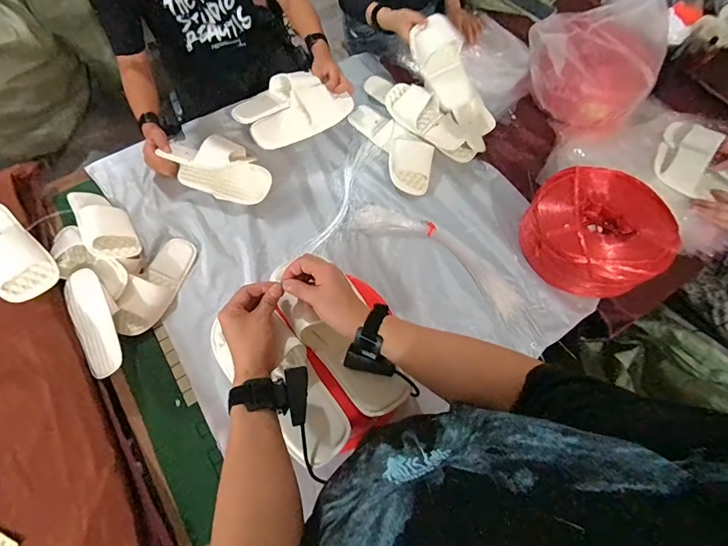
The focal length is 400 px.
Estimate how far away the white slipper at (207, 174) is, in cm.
99.9
